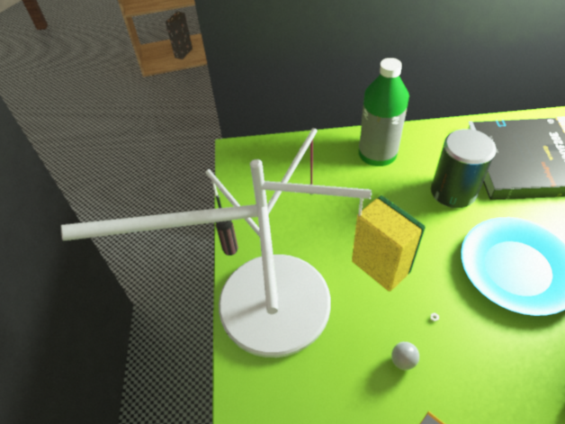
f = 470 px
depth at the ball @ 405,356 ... 58.2 cm
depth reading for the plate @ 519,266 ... 68.6 cm
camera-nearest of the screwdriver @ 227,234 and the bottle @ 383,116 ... The screwdriver
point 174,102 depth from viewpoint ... 196.4 cm
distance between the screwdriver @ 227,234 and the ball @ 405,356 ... 27.6 cm
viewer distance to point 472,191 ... 72.8 cm
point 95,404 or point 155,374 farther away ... Point 155,374
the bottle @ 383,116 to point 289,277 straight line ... 29.3 cm
